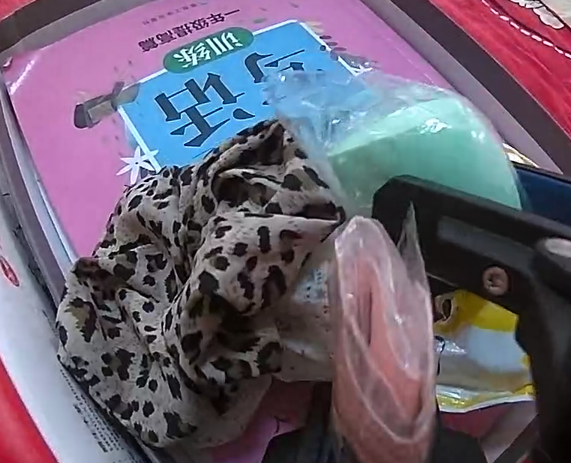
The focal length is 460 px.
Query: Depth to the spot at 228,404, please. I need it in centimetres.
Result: about 11.4 cm
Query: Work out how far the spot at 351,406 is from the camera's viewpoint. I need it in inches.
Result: about 2.8 in
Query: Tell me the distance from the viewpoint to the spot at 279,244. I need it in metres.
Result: about 0.096 m
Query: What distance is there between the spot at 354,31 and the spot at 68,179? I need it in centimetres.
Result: about 17.4 cm
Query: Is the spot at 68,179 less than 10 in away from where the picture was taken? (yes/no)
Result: yes
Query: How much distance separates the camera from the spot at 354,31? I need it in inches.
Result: about 9.9 in
